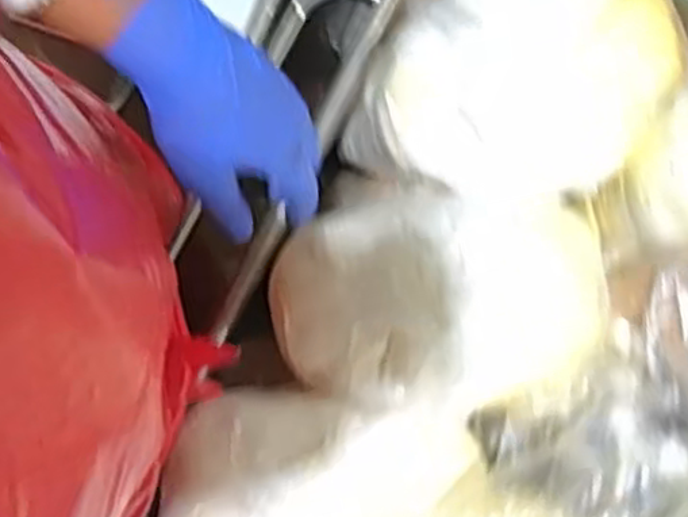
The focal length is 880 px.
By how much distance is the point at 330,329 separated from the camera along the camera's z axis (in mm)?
651

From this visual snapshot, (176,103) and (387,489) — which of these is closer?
(176,103)

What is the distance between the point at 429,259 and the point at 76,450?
1.125 feet

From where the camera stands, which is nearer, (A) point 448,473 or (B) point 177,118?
(B) point 177,118

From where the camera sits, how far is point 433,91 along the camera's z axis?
2.235ft

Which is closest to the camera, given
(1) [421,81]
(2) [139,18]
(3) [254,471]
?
(2) [139,18]

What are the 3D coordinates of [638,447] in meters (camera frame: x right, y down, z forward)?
(0.207, 0.132, 0.616)

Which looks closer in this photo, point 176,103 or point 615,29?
point 176,103

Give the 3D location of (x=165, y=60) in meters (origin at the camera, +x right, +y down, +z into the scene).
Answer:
(-0.088, -0.099, 0.438)

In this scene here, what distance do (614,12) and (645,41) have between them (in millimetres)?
33

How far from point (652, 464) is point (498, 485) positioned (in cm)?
10.9

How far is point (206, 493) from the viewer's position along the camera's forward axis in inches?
23.72

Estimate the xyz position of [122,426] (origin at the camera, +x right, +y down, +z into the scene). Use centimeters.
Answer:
(-9.1, 6.9, 36.8)

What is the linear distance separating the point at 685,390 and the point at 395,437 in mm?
207

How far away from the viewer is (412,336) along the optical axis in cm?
62.3

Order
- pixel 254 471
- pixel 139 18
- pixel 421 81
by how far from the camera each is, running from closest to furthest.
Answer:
pixel 139 18, pixel 254 471, pixel 421 81

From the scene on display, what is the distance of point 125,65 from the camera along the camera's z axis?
0.43m

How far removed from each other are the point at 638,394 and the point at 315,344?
23.5 centimetres

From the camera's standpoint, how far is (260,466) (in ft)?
2.01

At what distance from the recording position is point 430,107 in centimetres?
67.3

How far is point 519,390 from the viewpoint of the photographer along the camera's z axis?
641 mm

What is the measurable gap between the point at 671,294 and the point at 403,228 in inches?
7.70

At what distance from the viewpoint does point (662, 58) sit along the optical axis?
67.5cm
